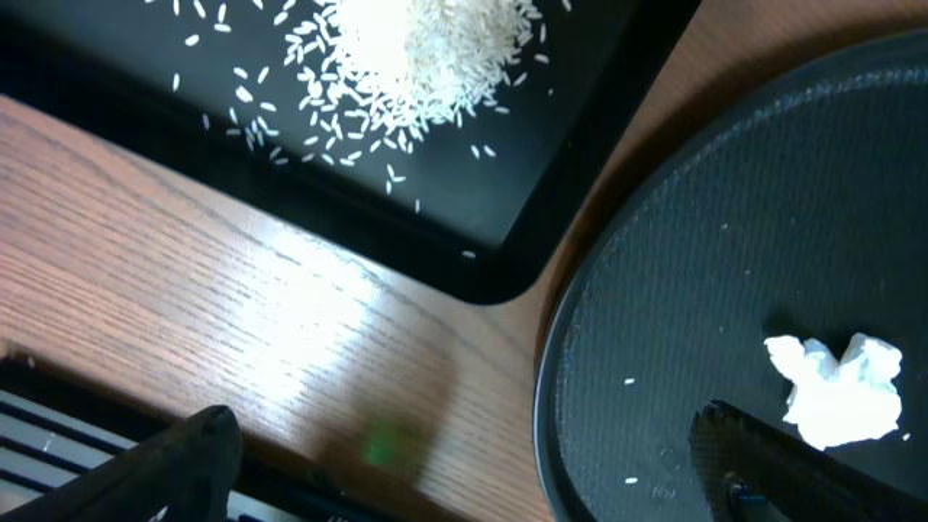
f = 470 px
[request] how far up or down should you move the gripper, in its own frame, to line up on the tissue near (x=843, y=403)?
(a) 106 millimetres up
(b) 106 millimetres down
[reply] b
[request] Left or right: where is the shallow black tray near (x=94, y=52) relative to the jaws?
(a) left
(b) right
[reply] a
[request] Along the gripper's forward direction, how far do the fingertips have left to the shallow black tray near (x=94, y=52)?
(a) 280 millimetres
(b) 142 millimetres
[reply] b
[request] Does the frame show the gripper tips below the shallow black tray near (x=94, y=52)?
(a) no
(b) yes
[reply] b
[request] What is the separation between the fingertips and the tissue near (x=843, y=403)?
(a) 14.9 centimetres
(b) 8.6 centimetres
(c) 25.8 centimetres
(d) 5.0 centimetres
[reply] c
